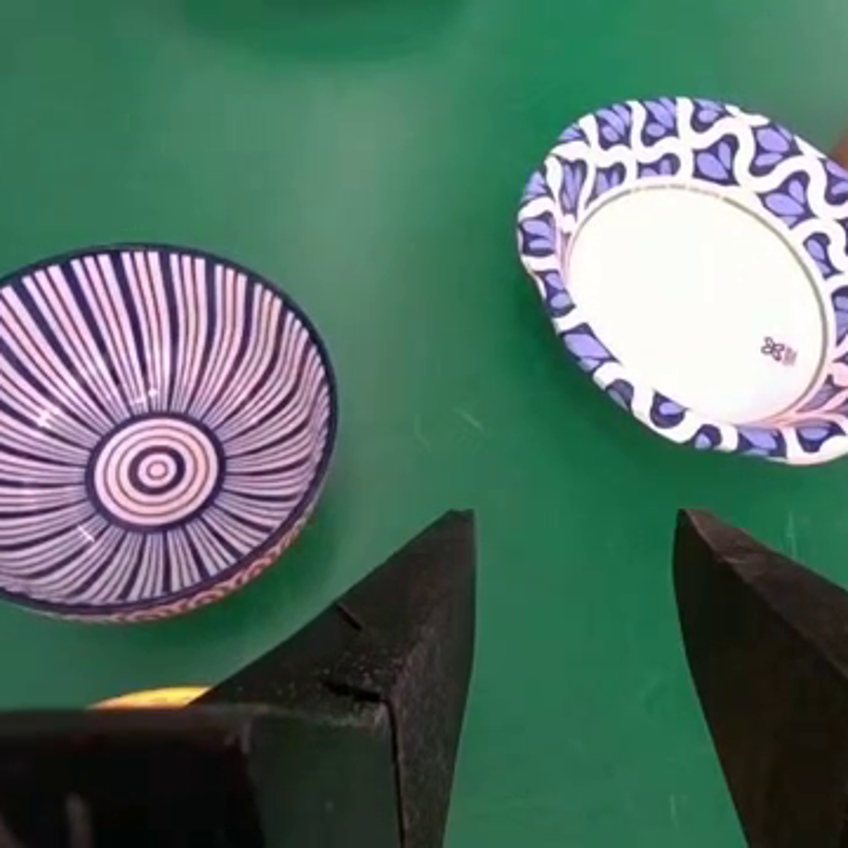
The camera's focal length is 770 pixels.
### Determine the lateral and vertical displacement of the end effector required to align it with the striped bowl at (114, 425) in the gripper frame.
You'd move 152 millimeters left and 36 millimeters down.

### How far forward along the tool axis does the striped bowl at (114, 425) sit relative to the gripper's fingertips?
Looks like 151 millimeters.

